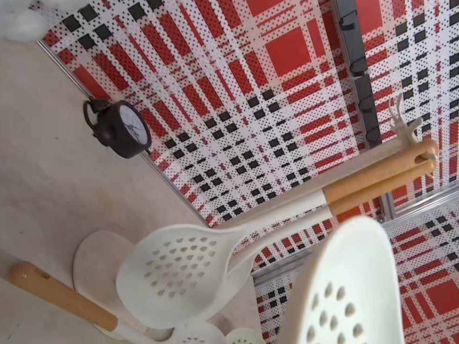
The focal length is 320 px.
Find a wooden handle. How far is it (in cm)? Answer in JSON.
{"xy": [26, 276], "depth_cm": 27.5}
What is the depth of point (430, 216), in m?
0.936
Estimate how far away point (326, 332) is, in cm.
13.3
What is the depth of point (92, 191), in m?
0.448
